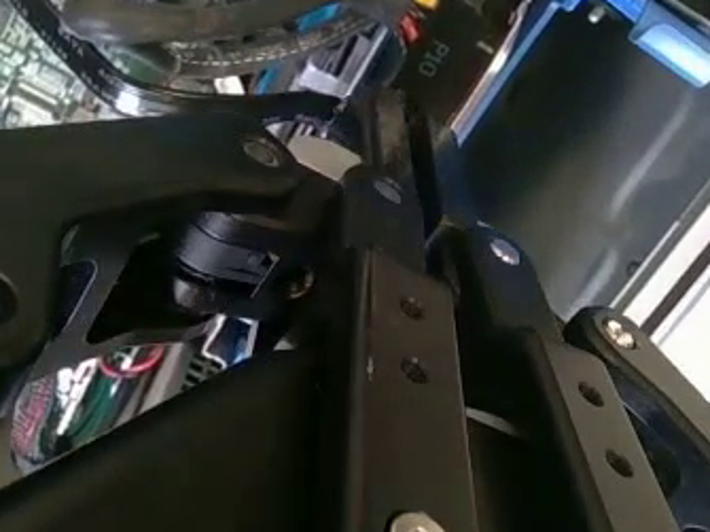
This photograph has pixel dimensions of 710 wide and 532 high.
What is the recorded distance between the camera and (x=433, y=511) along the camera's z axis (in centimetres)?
7.2

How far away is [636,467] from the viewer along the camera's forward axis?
0.287 ft

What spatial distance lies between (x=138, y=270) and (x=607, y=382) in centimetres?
5.9

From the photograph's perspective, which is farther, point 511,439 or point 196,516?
point 511,439

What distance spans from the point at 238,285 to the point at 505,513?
0.150 feet

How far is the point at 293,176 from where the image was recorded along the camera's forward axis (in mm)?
114

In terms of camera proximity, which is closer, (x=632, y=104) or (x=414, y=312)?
(x=414, y=312)

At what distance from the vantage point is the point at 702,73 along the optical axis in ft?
0.488

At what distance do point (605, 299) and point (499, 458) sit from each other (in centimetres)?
9.7

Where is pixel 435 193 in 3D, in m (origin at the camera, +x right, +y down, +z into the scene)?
(0.013, -0.012, 0.138)

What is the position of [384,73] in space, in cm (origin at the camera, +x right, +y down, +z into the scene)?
(0.6, -3.7, 16.0)

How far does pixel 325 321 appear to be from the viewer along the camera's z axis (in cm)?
9.6

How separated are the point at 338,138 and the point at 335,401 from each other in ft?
0.246

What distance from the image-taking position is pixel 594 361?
0.104 meters

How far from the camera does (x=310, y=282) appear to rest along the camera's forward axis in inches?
4.48

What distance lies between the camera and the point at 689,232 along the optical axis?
16.0 centimetres

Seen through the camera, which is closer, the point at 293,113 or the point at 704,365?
the point at 293,113

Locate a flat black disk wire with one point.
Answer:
[176, 11]
